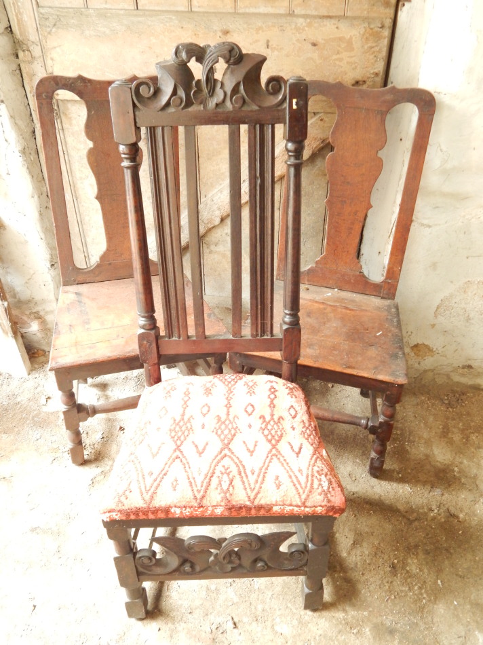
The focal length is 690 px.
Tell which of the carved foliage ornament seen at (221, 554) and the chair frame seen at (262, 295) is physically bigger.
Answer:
chair frame
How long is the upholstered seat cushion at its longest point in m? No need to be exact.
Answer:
0.4
